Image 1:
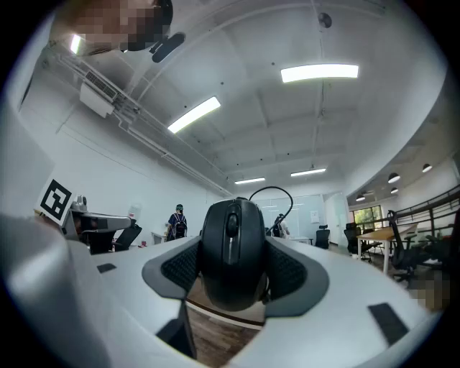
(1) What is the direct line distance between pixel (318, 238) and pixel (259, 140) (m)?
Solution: 3.81 m
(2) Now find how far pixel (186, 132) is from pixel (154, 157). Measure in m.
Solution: 1.27 m
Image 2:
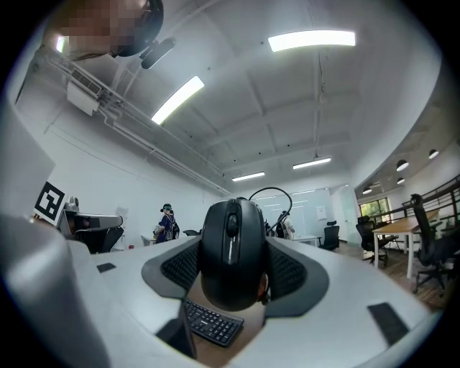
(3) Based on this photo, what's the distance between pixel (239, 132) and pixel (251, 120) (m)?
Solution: 0.49 m
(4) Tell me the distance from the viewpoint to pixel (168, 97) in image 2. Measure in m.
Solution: 1.88 m
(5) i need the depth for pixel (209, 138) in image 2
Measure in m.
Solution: 3.35 m
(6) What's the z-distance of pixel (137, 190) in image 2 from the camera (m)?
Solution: 2.21 m
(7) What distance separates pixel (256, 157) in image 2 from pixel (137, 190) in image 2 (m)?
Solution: 3.96 m
